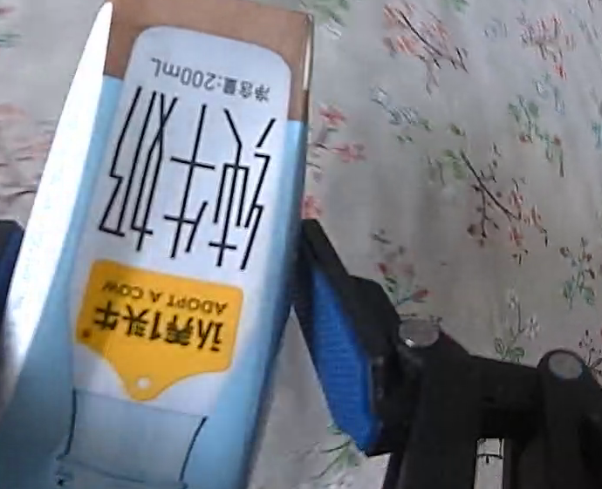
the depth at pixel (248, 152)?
10.0 centimetres

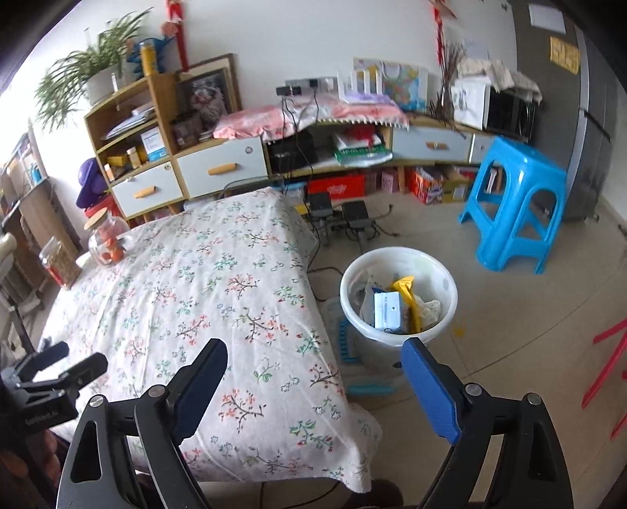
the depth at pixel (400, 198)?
113.8 centimetres

